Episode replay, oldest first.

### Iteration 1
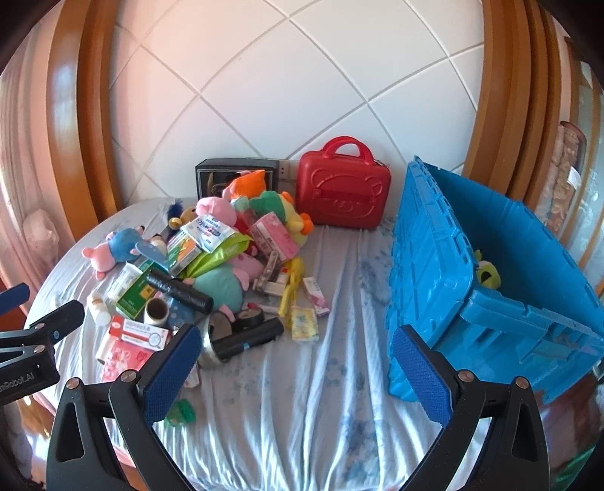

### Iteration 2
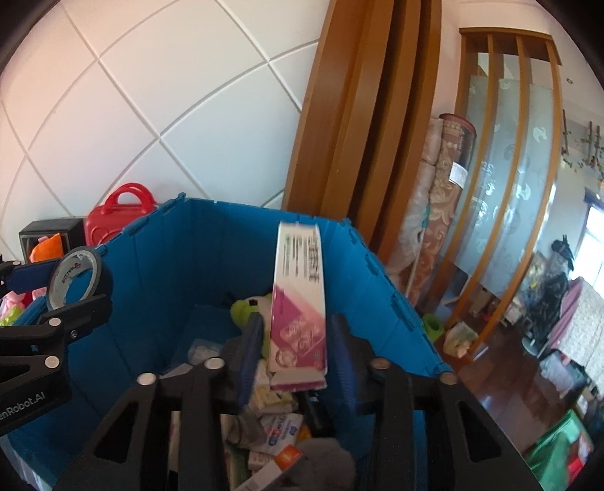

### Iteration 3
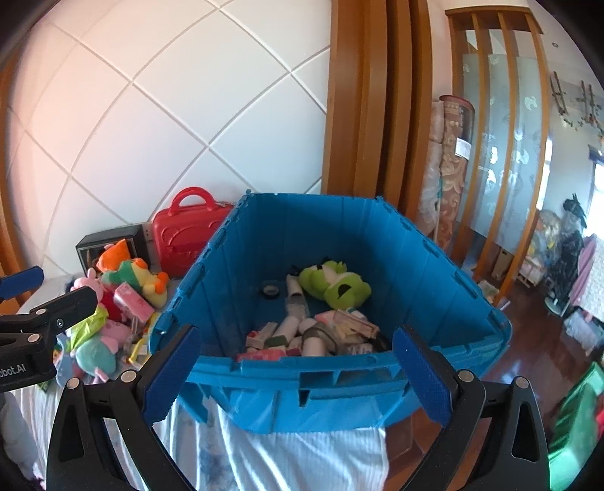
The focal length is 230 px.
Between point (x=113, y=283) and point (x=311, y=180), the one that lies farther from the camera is point (x=311, y=180).
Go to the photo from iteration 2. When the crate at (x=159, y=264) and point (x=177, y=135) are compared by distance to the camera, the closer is the crate at (x=159, y=264).
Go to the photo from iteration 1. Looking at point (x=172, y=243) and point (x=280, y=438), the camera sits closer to point (x=280, y=438).
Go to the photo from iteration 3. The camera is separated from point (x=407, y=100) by 70.9cm.
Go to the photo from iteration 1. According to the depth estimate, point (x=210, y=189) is 71.2cm from the camera.
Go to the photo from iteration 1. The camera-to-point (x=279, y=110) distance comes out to 67.8cm.
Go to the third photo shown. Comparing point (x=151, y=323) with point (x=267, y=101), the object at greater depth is point (x=267, y=101).
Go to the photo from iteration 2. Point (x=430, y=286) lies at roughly 116.1cm from the camera.
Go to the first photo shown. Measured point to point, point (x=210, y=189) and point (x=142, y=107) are 47.2cm apart.
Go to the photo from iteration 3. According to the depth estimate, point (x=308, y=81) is 70.5cm from the camera.
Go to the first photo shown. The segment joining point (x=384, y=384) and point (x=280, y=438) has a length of 20.7cm.
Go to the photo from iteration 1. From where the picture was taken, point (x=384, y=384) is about 35.9cm away.
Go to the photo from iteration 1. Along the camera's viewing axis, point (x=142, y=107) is 60.5cm out.
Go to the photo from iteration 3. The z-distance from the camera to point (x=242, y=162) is 78.7cm.
